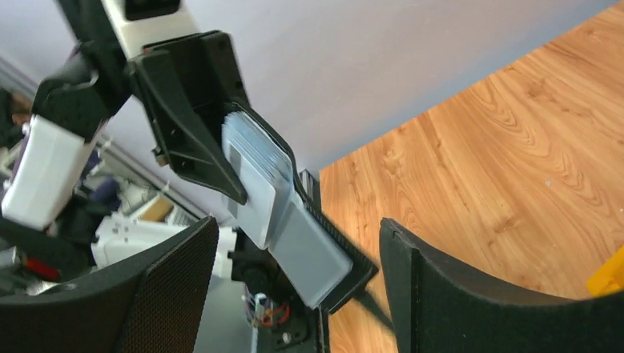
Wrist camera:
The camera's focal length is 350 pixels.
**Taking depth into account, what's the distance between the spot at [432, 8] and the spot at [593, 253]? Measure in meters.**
approx. 0.46m

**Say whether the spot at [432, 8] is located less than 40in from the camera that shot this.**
yes

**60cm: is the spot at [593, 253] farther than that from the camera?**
no

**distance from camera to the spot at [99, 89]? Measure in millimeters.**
approx. 326mm

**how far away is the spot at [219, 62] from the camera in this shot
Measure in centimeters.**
approx. 26cm

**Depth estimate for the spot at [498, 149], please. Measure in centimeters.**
approx. 53cm

